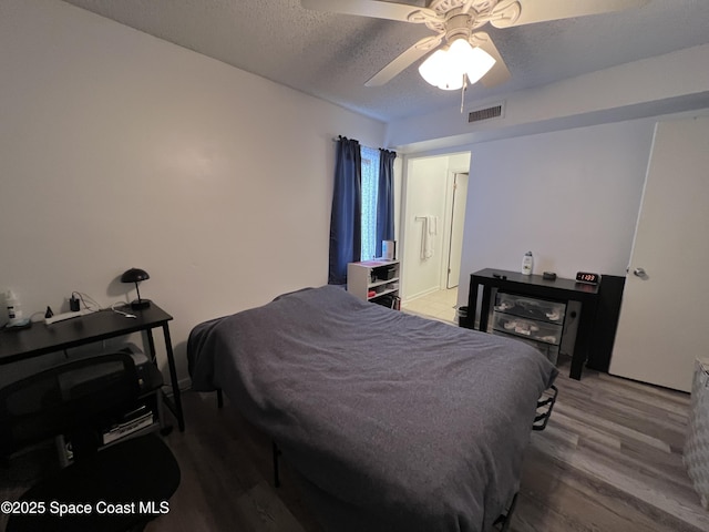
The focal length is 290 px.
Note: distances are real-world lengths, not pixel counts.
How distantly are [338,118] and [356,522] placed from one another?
3.15 metres

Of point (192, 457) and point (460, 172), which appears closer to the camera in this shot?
point (192, 457)

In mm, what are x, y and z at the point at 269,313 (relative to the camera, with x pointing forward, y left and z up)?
(2012, 597, -332)

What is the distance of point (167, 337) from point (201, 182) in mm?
1148

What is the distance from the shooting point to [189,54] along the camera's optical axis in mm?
2012

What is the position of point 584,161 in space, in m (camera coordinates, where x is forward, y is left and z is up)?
(2.66, -2.14, 0.98)

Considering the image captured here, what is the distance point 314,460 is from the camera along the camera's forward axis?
114 centimetres

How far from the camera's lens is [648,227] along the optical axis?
227 cm

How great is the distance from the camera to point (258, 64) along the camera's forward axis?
7.18 ft

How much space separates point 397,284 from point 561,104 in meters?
2.35

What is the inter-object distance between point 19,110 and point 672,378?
476cm

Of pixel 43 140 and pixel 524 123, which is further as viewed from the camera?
pixel 524 123

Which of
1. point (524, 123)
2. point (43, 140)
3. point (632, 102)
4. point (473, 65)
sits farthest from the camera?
point (524, 123)

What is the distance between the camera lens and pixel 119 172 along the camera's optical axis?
1.83 meters

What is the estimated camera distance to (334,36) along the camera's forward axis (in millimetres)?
1824

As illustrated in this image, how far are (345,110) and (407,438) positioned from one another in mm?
3029

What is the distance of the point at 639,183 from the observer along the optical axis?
2436mm

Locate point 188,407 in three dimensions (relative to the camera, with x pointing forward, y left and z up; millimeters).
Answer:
(2080, 1206, -1029)

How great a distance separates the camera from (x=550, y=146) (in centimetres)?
282

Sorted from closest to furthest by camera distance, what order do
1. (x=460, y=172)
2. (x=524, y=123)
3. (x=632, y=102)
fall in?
1. (x=632, y=102)
2. (x=524, y=123)
3. (x=460, y=172)

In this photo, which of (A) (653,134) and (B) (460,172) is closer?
(A) (653,134)

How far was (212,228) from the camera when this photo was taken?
2258 mm

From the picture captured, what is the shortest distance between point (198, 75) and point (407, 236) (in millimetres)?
2949
